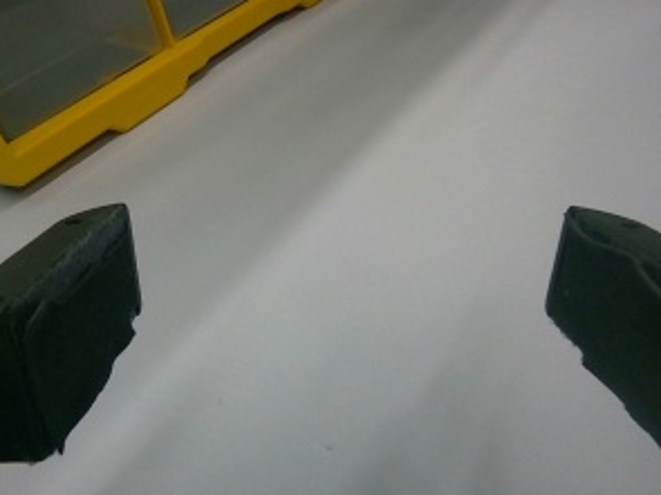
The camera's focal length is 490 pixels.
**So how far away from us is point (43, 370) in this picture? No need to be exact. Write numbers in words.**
seven centimetres

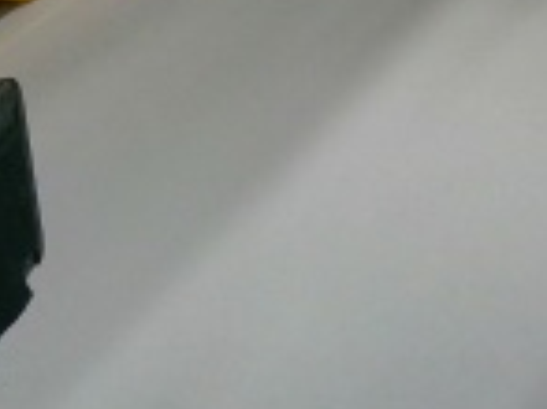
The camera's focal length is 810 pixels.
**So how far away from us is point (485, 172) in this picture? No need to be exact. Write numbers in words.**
twenty centimetres

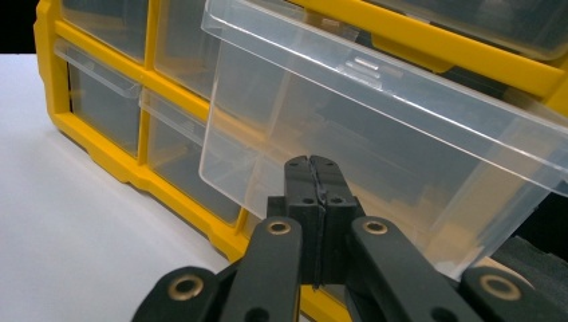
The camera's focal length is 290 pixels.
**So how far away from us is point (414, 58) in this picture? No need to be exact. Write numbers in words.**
fourteen centimetres

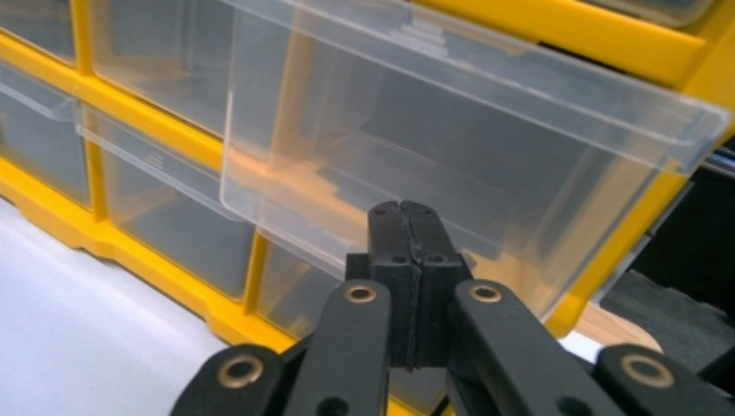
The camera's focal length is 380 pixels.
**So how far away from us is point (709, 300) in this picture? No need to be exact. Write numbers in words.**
one hundred fifty-six centimetres

